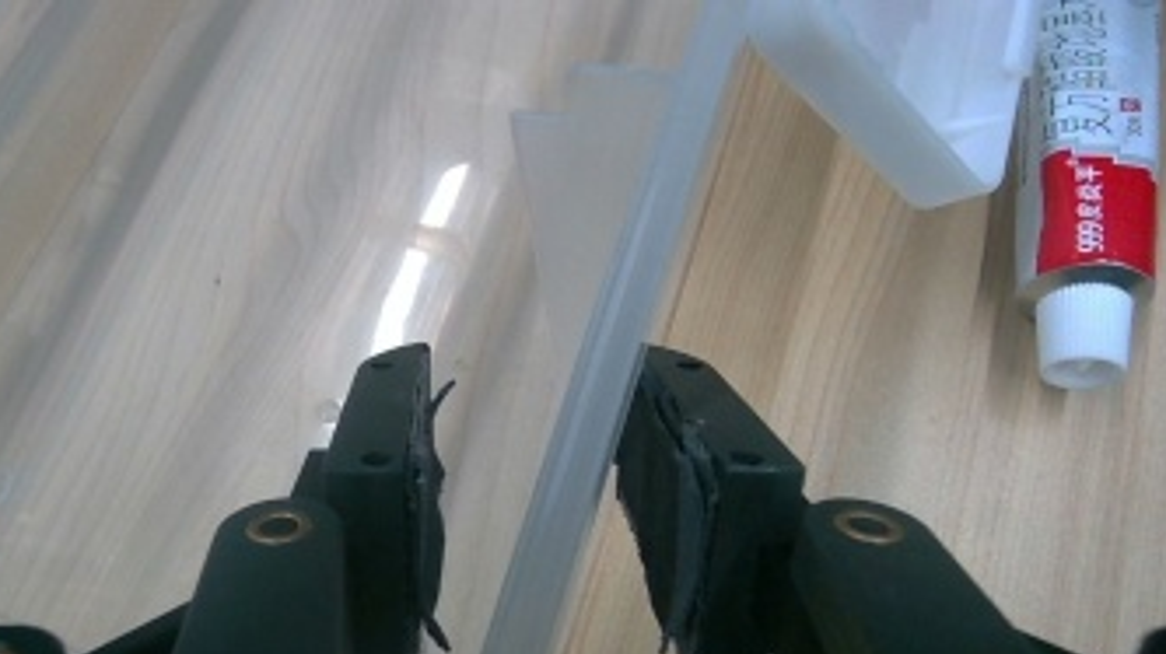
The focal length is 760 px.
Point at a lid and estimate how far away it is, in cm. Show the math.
Position in the image: (1083, 313)
Endpoints: (1085, 285), (1085, 386)
Apparent size = 386 − 285 = 101 px
Real size ≈ 2.0 cm
Depth = focal length × real size / apparent size = 760 × 2.0 / 101 = 15.0 cm
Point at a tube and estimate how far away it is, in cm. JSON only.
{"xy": [1087, 131], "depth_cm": 15.6}
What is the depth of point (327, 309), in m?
0.193
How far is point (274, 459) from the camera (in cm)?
18.2
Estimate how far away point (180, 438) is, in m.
0.188
